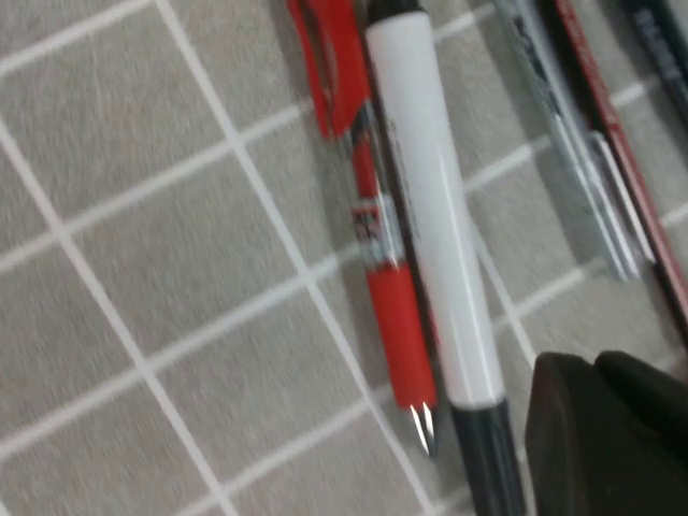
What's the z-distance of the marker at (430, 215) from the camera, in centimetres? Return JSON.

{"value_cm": 16.5}

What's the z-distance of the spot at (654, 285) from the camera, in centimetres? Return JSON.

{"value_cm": 19.3}

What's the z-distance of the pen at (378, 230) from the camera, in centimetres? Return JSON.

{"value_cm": 16.8}

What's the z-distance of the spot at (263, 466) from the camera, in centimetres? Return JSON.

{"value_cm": 17.5}

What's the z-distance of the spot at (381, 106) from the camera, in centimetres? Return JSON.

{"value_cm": 16.6}

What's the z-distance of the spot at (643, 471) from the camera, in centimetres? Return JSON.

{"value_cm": 6.8}

